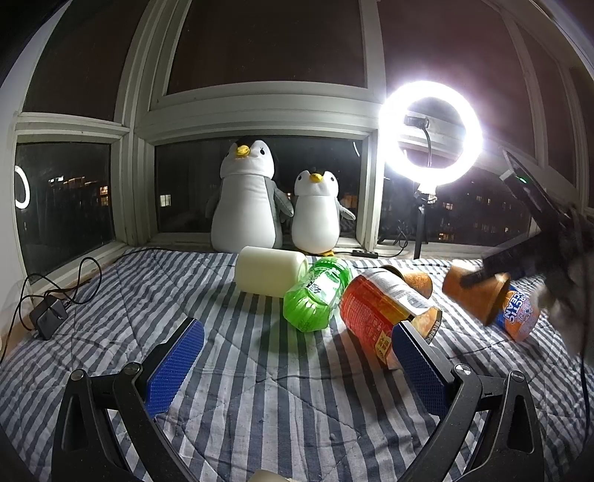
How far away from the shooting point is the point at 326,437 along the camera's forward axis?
0.134m

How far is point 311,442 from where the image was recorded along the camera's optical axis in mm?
130

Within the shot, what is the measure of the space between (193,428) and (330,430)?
11.1 cm

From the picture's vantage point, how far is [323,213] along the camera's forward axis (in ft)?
1.733

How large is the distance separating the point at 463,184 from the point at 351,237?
0.446m

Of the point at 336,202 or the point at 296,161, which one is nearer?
the point at 336,202

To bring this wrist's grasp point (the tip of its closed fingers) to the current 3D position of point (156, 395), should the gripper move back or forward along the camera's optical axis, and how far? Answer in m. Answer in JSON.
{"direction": "back", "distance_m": 0.072}

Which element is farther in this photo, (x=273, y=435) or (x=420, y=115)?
(x=420, y=115)

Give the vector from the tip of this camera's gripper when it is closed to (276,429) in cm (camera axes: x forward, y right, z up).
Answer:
(1.0, -1.7, -10.6)

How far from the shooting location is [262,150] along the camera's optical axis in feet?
1.588

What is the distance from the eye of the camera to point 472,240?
667 millimetres

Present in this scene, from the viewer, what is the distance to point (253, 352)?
23.2 cm

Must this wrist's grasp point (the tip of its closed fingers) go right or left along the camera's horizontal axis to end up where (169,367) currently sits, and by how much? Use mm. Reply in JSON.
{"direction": "left", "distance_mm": 50}

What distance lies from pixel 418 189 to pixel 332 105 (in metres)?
0.314

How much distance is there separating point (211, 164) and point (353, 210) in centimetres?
44.0

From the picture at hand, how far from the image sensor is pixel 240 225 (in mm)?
497

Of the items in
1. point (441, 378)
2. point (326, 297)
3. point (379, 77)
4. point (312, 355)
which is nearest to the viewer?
point (441, 378)

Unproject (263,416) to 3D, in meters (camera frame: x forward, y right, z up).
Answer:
(0.152, -0.029, -0.136)

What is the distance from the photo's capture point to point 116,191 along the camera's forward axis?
1.684 feet

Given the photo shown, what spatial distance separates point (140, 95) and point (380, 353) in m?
0.857

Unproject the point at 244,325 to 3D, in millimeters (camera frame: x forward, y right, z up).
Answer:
(276, -68, -93)

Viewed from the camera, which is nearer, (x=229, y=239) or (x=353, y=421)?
(x=353, y=421)

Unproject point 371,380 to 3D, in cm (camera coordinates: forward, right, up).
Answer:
(19.3, 7.3, -12.7)

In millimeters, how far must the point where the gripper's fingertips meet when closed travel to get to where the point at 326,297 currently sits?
131

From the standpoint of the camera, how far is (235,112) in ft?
1.622

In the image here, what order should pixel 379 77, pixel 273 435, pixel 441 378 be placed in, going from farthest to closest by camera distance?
pixel 379 77, pixel 273 435, pixel 441 378

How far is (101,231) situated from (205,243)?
0.359 meters
